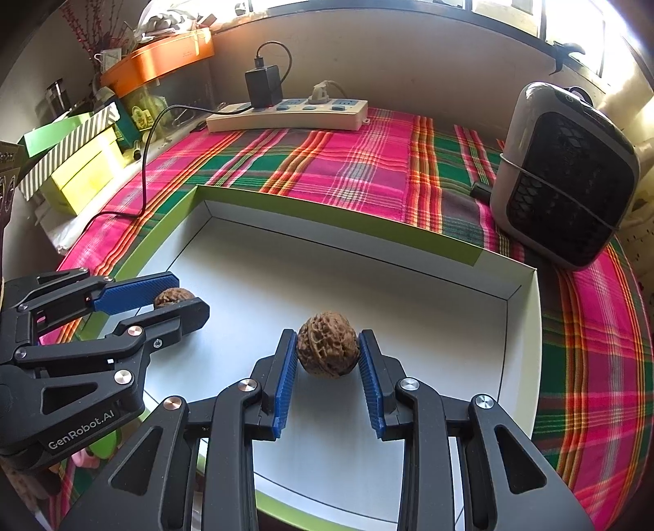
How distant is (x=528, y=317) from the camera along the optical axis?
9.9 centimetres

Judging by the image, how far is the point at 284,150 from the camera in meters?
0.262

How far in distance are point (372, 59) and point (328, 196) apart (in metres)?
0.337

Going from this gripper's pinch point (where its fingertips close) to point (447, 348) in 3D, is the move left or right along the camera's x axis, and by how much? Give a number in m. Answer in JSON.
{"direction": "right", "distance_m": 0.065}

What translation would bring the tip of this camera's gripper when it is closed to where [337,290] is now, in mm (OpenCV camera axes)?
(6, -27, 18)

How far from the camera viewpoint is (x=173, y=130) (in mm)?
390

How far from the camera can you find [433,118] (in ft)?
1.079

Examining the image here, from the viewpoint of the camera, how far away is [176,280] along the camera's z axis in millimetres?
145

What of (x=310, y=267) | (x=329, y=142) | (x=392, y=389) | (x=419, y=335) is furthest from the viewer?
(x=329, y=142)

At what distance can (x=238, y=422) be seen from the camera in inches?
2.38

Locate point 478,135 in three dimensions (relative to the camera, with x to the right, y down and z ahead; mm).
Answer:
(241, -218, 296)

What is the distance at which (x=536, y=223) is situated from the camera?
5.29 inches

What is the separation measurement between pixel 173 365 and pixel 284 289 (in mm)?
84

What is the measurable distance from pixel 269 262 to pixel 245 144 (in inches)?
8.59

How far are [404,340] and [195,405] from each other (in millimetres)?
104

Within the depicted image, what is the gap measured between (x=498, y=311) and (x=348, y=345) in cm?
10.2

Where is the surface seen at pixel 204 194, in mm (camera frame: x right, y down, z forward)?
(-95, -63, 175)

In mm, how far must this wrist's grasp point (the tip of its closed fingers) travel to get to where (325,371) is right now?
26

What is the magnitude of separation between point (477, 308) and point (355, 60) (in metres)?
0.444

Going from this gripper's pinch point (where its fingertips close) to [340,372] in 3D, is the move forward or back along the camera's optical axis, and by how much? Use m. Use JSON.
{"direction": "back", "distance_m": 0.025}

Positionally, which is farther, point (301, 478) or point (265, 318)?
point (265, 318)

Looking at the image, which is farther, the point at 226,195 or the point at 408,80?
the point at 408,80

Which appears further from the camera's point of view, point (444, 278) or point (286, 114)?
point (286, 114)

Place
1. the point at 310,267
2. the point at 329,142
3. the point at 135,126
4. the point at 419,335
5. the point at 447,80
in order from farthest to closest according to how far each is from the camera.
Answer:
the point at 135,126 → the point at 447,80 → the point at 329,142 → the point at 310,267 → the point at 419,335

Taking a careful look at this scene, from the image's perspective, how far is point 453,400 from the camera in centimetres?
7.1

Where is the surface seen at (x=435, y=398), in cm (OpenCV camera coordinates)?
(3.5, 4.0, 6.8)

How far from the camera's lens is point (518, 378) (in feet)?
0.291
